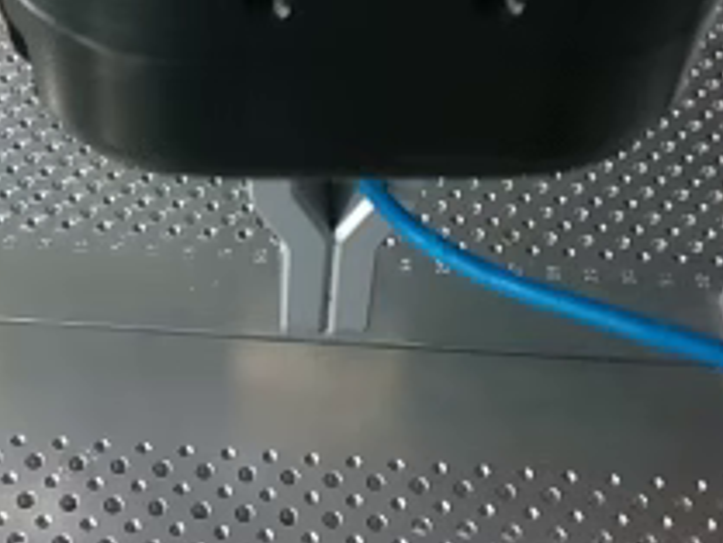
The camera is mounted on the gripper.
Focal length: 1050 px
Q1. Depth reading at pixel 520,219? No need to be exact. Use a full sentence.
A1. Relative to the camera, pixel 520,219 sits at a depth of 612 millimetres.

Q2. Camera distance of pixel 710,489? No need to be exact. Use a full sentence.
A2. As far as I can tell, pixel 710,489 is 512 millimetres from the camera.

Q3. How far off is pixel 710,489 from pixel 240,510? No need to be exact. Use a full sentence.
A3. The distance separating pixel 240,510 and pixel 710,489 is roughly 219 millimetres.

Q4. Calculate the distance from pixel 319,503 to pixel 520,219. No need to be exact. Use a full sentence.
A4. As the crow flies, pixel 319,503 to pixel 520,219 is 216 millimetres.

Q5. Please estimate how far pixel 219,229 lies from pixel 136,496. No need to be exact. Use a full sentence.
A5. The estimated distance from pixel 136,496 to pixel 219,229 is 169 millimetres.

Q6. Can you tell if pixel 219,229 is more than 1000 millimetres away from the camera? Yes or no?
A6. no

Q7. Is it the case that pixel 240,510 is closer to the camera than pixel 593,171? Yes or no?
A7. yes

